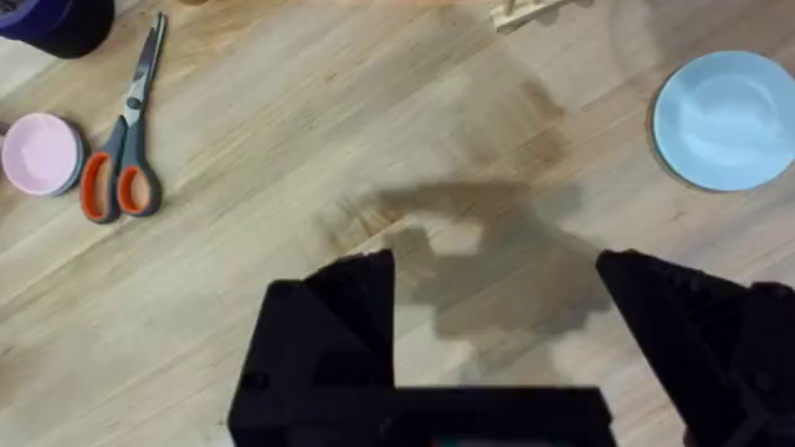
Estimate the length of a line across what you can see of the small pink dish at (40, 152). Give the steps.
Physical size ≈ 7.9 cm
Edges: (42, 113), (42, 195)
Apparent size = 195 − 113 = 82 px
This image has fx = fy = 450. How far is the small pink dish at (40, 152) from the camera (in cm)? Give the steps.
Distance from the camera = focal length × physical size ÷ apparent size = 450 × 7.9 ÷ 82 = 43.4 cm
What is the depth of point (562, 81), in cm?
39.2
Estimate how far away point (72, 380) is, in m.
0.445
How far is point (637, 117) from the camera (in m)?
0.384
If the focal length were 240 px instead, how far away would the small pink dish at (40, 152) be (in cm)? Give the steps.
Distance from the camera = focal length × physical size ÷ apparent size = 240 × 7.9 ÷ 82 = 23.1 cm
